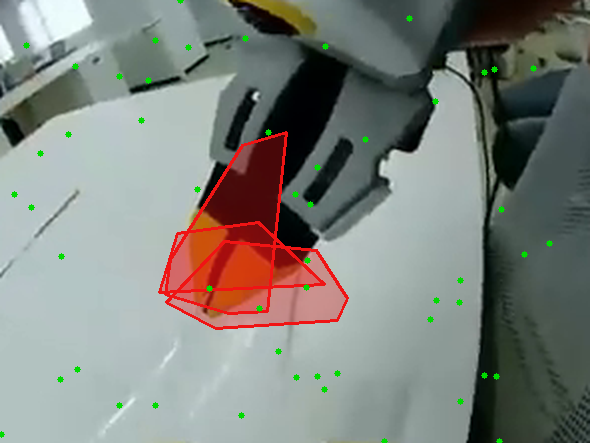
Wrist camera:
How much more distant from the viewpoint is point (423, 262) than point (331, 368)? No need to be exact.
Behind point (331, 368), at a greater camera distance, sits point (423, 262), by 59 mm.
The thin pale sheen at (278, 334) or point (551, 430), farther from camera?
Of the pair the thin pale sheen at (278, 334) and point (551, 430), the one farther out is the thin pale sheen at (278, 334).
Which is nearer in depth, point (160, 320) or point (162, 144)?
In this photo, of point (160, 320) and point (162, 144), the one closer to the camera is point (160, 320).
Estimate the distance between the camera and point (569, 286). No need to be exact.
In this image, the depth of point (569, 286) is roughly 216 mm.
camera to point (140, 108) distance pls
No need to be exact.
Point (140, 108) sits 911 mm from the camera.
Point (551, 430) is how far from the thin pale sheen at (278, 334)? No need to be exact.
A string stretched from the thin pale sheen at (278, 334) to point (551, 430) would measure 205 mm.
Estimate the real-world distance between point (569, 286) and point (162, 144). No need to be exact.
In the real scene, point (569, 286) and point (162, 144) are separated by 628 mm, point to point.
